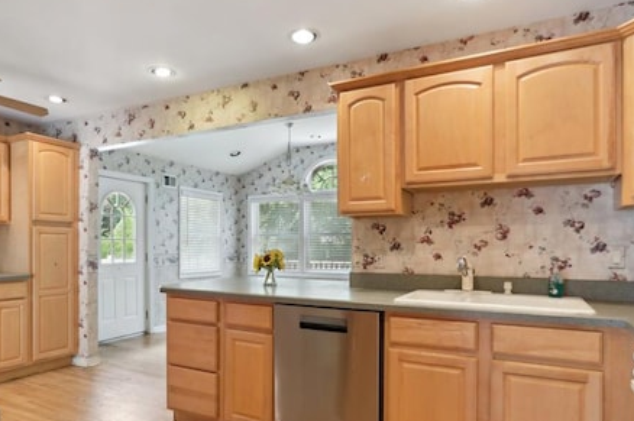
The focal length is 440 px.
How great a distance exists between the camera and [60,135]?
14.1ft

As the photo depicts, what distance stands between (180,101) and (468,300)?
2704mm

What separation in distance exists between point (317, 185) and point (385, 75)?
4.01 metres

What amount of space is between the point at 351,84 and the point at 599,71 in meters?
1.21

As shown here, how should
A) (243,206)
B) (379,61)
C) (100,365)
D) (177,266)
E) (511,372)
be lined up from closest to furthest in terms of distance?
(511,372) → (379,61) → (100,365) → (177,266) → (243,206)

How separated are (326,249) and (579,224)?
4.17m

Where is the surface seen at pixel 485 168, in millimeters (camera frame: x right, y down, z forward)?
(866, -210, 2410)

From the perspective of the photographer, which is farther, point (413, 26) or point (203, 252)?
point (203, 252)

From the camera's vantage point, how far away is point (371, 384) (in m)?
2.22

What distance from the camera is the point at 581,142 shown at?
2.24 m

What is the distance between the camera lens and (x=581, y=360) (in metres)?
1.90

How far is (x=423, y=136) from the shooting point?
2.54 meters

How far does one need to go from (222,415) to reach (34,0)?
8.29ft

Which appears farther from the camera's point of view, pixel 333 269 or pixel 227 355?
pixel 333 269

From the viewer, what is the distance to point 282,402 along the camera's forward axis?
7.92 ft

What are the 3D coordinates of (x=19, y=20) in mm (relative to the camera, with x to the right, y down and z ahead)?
(-1644, -1044, 2321)

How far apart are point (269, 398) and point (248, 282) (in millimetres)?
913

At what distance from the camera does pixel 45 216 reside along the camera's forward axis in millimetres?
3812

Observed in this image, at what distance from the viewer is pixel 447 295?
8.21 ft

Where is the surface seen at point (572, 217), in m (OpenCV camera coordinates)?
(1.37, 0.05, 2.54)

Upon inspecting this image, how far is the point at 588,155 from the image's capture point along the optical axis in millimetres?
2230

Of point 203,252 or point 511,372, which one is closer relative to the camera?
point 511,372

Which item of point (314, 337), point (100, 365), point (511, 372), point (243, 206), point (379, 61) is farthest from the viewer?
point (243, 206)
